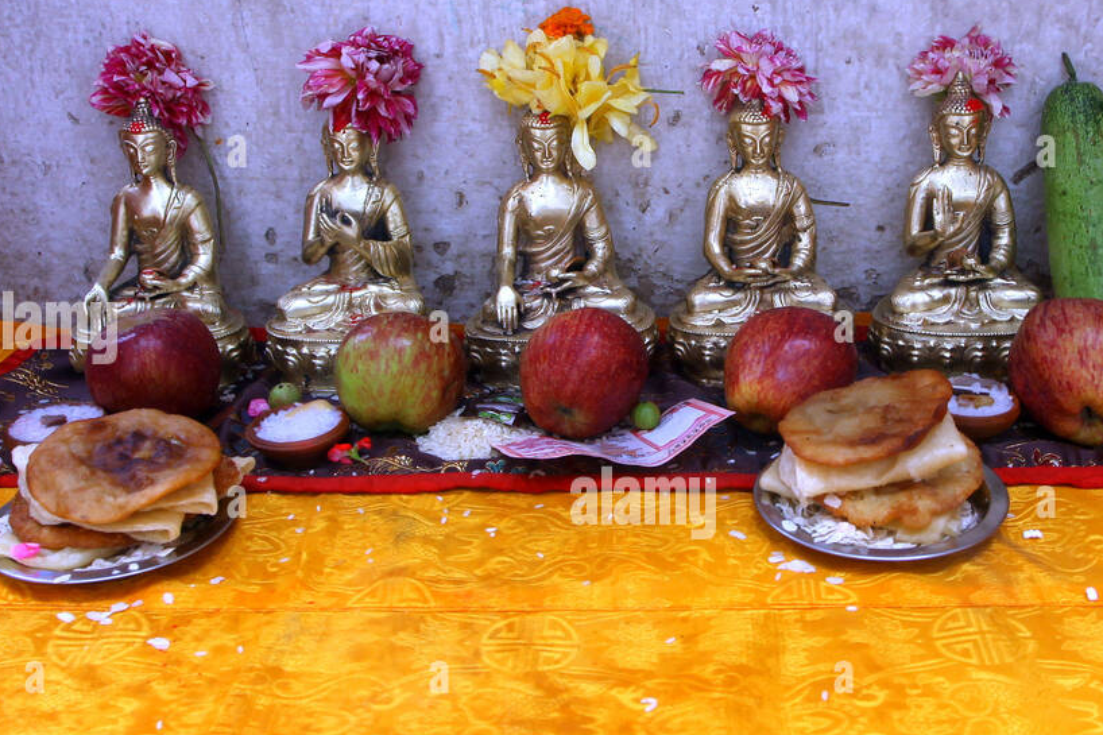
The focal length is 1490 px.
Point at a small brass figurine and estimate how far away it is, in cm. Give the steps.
Location: (554, 193)
Edges: (513, 382), (579, 10)
Span in the image = √((579 - 513)² + (382 - 10)²) = 378 px
Real span ≈ 24.4 cm
Depth = focal length × real span / span in the image = 1490 × 24.4 / 378 = 96.2 cm
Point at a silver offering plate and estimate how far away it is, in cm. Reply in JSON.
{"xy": [107, 565], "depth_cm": 73.2}
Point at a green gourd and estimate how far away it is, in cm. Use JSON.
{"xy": [1092, 205], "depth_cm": 93.8}
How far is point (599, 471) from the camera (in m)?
0.844
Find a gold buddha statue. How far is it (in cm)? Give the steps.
Location: (954, 259)
Edges: (951, 371), (968, 80)
Span in the image = √((968 - 951)² + (371 - 80)²) = 291 px
Real span ≈ 18.7 cm
Depth = focal length × real span / span in the image = 1490 × 18.7 / 291 = 95.7 cm
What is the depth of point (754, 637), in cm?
69.5
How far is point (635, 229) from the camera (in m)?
1.060
